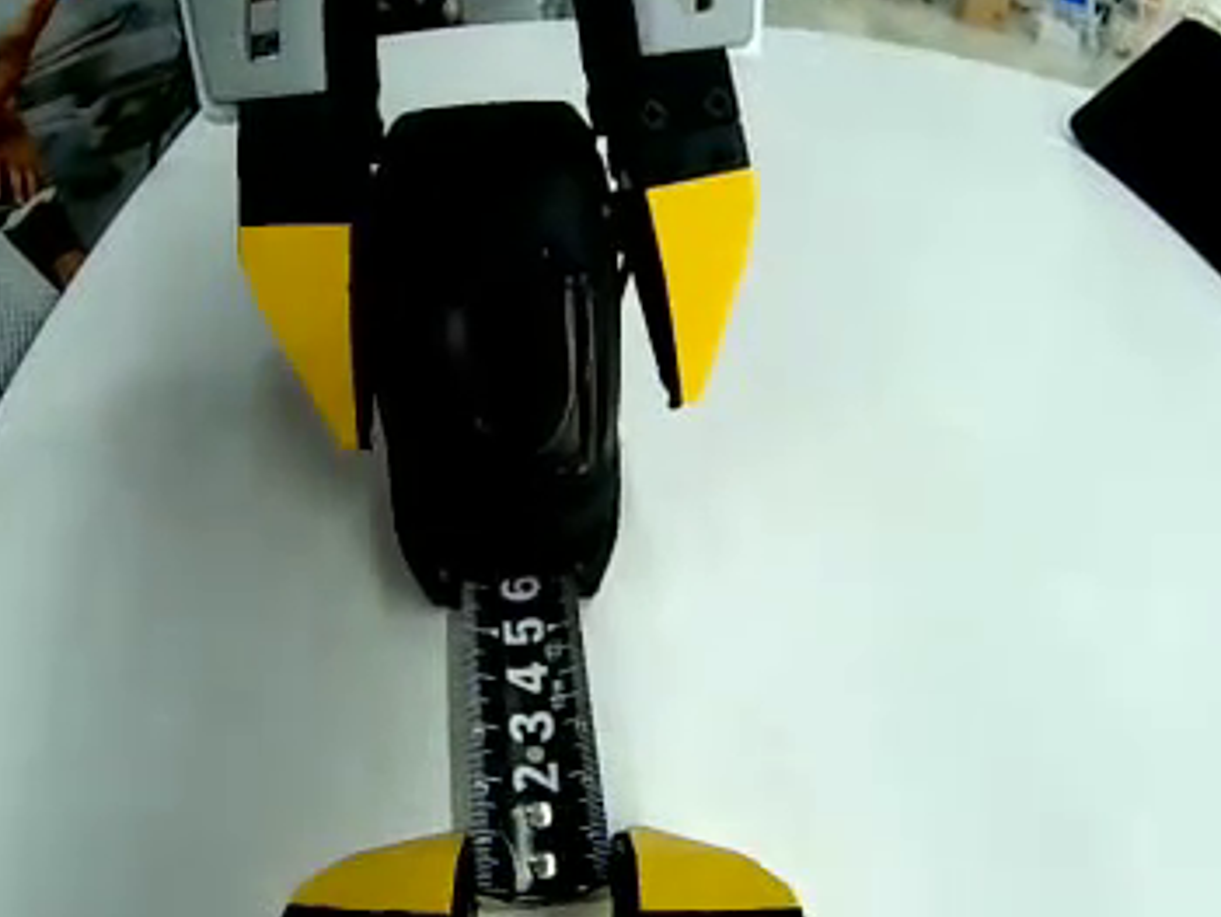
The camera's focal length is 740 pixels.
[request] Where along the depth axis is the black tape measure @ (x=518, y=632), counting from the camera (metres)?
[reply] 0.142 m
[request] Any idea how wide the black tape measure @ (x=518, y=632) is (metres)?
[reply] 0.024 m
